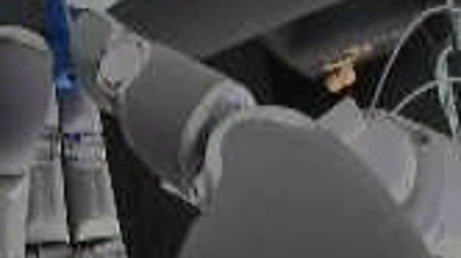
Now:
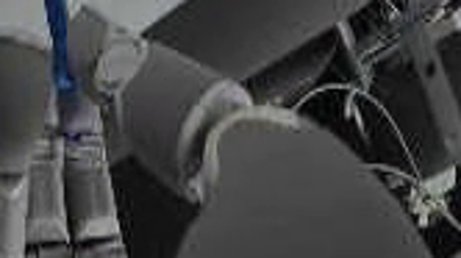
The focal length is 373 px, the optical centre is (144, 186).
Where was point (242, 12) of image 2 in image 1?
out of view
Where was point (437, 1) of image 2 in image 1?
out of view
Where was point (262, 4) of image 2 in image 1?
out of view
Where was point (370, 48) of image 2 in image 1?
out of view
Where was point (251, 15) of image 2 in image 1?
out of view
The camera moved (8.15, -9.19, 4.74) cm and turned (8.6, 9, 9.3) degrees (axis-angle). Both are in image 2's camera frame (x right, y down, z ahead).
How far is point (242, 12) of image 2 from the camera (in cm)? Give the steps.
Same point in image 1: out of view, so can't triangulate
Depth ~ 31.4 cm
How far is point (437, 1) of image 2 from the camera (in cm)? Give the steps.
Same point in image 1: out of view, so can't triangulate
Depth ~ 79.0 cm
